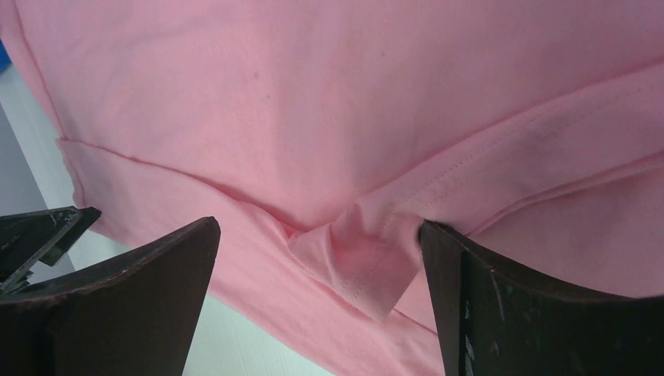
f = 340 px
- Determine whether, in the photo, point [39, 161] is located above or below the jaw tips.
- Above
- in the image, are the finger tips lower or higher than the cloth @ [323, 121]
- Lower
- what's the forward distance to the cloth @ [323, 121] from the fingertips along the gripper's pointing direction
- About 5.1 cm
